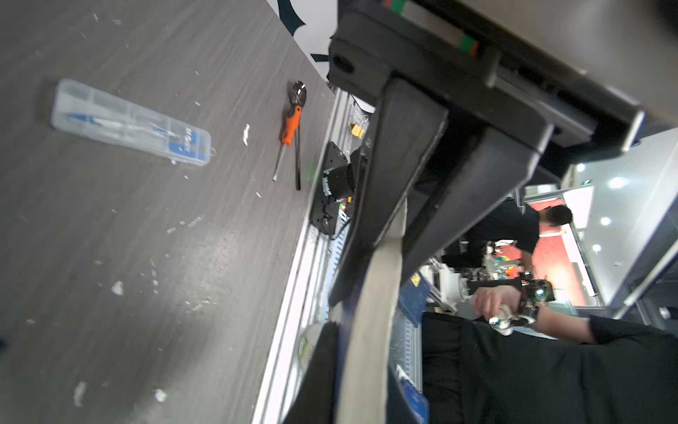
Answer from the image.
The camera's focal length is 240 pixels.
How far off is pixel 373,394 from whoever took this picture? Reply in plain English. 5.8 centimeters, roughly.
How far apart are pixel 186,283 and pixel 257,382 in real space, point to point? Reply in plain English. 15.6 centimeters or so.
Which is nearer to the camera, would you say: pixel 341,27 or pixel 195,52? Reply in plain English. It's pixel 341,27.
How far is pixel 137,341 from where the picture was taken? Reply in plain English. The camera is 22.4 centimeters from pixel 137,341.
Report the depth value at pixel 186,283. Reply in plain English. Estimated at 26.7 centimeters.
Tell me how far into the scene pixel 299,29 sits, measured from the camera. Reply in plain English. 55.3 centimeters, roughly.
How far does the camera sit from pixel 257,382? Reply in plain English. 31.1 centimeters from the camera.
